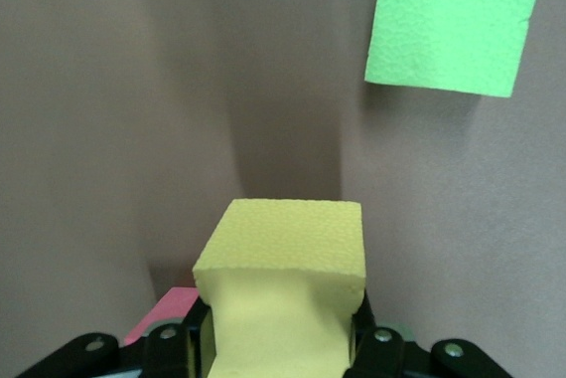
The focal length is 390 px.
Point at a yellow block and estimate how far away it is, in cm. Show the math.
Pixel: (279, 271)
Edges: (205, 300), (360, 300)
Apparent size = 360 - 205 = 155 px
Physical size ~ 5.4 cm
Depth = focal length * physical size / apparent size = 390 * 5.4 / 155 = 13.6 cm
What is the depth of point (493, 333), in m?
0.25
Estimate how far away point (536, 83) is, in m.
0.20
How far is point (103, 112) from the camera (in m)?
0.27
